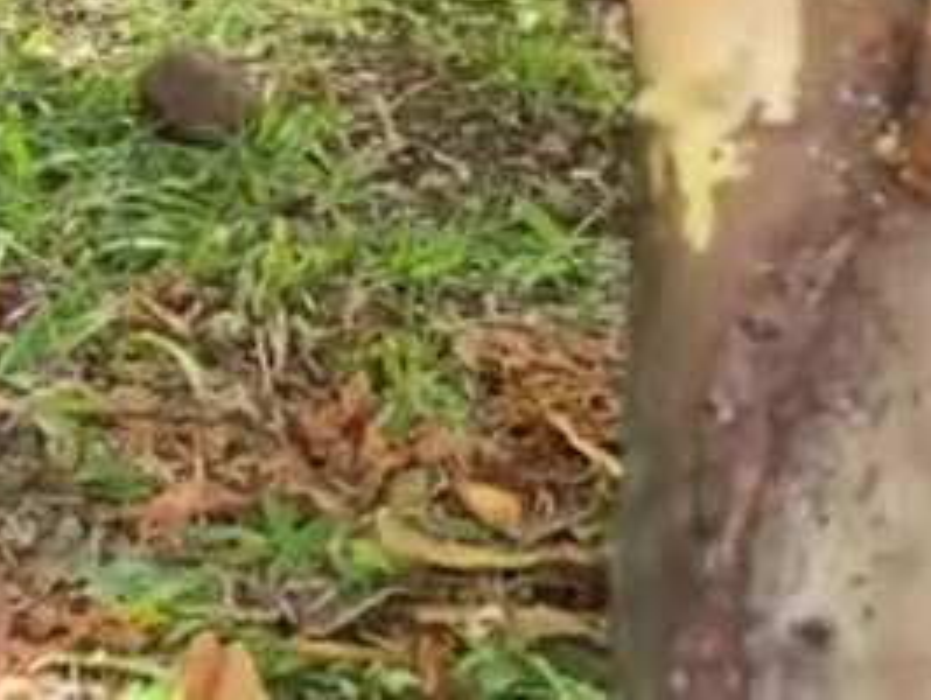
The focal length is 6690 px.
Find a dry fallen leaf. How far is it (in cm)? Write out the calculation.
Position in the image: (449, 551)
Edges: (376, 533), (551, 565)
Size in pixels = √((551 - 376)² + (565 - 533)²) = 178 px
Physical size ≈ 7.0 cm
Depth = focal length · physical size / size in pixels = 6690 · 7.0 / 178 = 263.1 cm
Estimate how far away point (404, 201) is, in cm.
305.2
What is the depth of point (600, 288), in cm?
294.6
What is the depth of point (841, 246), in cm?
184.0
